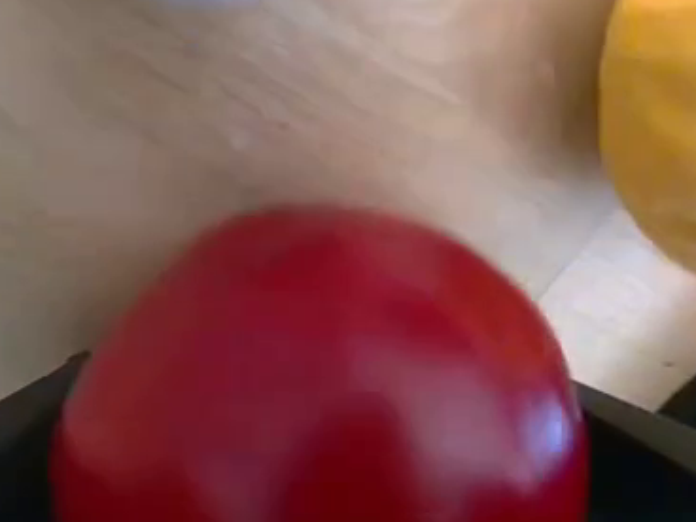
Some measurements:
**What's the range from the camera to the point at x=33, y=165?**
8.7 centimetres

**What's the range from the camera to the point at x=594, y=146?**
12.2 centimetres

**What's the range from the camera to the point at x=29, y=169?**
8.7 centimetres

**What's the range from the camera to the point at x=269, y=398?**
6.5 centimetres

